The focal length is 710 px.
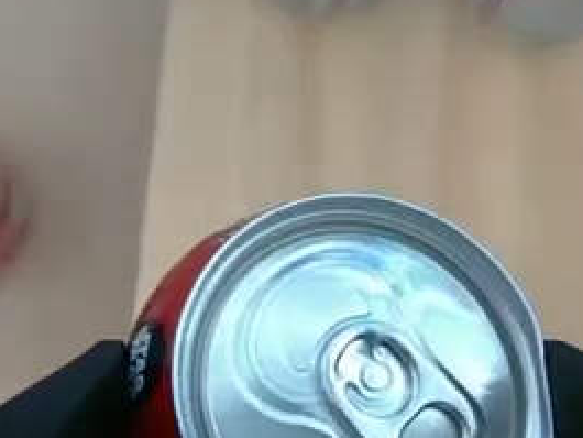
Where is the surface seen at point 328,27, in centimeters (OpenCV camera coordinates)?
(1.6, -8.1, 30.9)

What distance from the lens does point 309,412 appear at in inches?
3.61

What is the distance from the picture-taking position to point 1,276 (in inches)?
12.80

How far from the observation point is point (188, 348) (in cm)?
9.1

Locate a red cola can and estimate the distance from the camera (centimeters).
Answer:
[361,408], 9.3 centimeters

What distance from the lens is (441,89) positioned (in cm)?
30.4

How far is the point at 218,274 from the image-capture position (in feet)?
0.31

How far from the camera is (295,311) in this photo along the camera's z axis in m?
0.10

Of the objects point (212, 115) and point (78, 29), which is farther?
point (78, 29)

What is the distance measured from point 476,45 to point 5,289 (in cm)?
23.6

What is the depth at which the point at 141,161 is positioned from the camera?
13.75 inches

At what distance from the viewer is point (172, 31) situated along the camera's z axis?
308 millimetres

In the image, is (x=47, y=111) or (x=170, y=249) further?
(x=47, y=111)

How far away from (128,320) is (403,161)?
14.4cm

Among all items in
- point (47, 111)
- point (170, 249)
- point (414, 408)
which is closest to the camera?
point (414, 408)

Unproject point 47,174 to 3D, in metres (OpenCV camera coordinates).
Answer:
(-0.118, -0.021, 0.342)

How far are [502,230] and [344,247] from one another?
206mm

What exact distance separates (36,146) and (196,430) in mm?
288
